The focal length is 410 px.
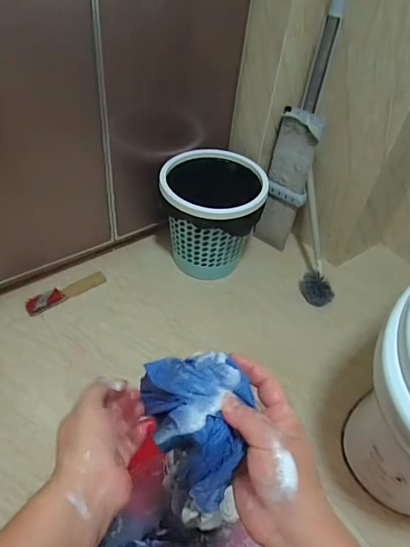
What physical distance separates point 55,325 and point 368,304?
0.80m

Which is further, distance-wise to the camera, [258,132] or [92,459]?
[258,132]

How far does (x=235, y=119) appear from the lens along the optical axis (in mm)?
1116

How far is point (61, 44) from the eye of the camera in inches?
35.00

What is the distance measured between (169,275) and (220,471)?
81.9 cm

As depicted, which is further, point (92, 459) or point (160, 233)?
point (160, 233)

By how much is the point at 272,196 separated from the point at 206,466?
34.71 inches

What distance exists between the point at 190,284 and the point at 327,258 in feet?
1.40

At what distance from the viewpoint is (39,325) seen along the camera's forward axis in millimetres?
983

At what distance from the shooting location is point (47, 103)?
92.7 cm

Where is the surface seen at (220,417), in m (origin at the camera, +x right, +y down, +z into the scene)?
(0.013, 0.121, 0.344)

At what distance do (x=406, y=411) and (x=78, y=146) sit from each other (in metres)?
0.90

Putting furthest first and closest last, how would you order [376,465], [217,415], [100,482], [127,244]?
[127,244], [376,465], [217,415], [100,482]

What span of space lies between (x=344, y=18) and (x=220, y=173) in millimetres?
433

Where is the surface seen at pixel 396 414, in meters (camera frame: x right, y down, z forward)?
(0.245, 0.180, 0.525)

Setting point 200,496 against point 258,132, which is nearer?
point 200,496

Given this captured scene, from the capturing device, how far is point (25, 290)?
1054 mm

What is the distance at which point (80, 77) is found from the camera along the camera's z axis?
0.94m

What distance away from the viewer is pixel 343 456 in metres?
0.84

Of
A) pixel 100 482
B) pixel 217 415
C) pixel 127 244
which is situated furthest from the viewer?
pixel 127 244

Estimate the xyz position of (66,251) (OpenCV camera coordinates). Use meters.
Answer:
(-0.369, -0.058, 1.096)

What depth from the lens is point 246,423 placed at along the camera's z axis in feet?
1.07

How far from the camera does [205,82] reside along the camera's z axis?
4.675 ft
